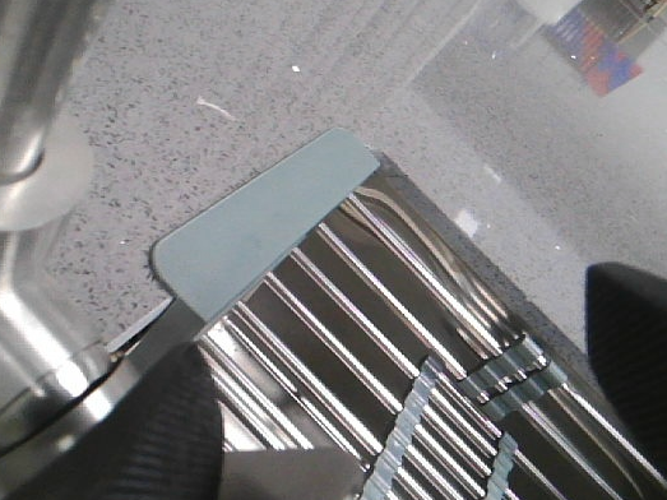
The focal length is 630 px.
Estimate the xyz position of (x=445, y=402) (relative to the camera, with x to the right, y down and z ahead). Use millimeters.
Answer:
(66, 90, 375)

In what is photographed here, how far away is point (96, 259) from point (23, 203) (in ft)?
0.390

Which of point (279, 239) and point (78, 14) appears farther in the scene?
point (279, 239)

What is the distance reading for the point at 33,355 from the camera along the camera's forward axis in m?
0.128

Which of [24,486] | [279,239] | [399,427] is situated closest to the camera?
[24,486]

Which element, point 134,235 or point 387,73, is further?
point 387,73

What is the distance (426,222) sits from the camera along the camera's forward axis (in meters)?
0.394

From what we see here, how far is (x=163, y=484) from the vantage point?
0.085 metres

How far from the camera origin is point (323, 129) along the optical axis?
35.8 cm

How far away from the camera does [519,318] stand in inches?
15.96

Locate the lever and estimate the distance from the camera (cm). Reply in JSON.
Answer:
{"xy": [296, 494], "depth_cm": 11.0}

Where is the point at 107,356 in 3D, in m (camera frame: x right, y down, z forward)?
(-0.050, 0.024, 0.143)

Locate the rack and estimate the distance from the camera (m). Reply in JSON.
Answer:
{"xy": [455, 365], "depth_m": 0.387}

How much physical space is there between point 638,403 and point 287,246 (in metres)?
0.188

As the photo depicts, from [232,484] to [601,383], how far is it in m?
0.067

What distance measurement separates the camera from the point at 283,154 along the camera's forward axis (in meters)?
0.318

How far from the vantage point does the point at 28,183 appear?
10.9 cm

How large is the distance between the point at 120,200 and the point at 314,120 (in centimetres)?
14.7

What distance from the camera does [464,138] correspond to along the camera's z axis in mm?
486
